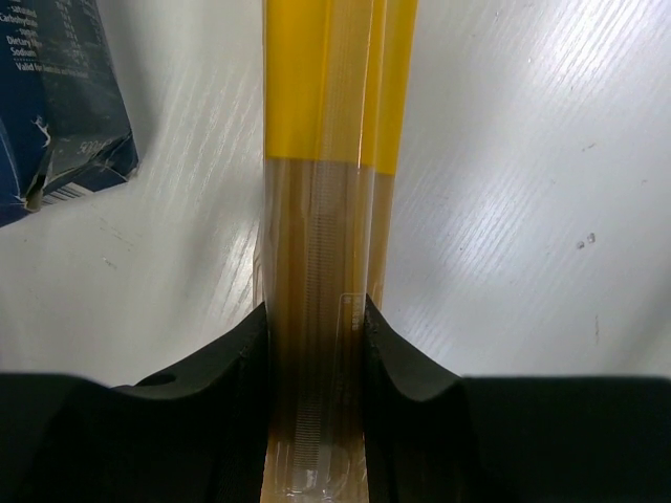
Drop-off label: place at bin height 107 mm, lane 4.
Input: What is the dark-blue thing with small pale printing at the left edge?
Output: It is a printed box with a worn, crumpled corner.
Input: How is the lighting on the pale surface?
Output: Uneven, with a soft glare
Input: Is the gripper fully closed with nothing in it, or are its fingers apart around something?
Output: Its fingers are apart, with a yellow and clear plastic item between them.
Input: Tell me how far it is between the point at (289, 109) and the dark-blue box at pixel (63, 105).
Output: around 2.6 in
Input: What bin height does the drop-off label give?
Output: The label gives a bin height of 107 mm.
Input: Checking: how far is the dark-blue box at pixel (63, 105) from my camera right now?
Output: around 4.6 in
